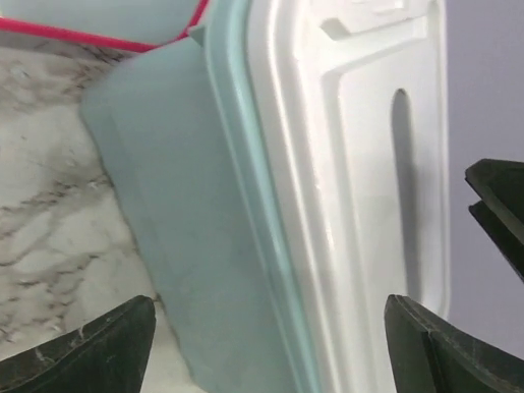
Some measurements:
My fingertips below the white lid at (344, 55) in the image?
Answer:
yes
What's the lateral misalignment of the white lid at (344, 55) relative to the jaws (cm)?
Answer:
right by 3.1
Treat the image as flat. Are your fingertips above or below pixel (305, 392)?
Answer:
above
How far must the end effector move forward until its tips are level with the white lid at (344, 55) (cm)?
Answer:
10.8
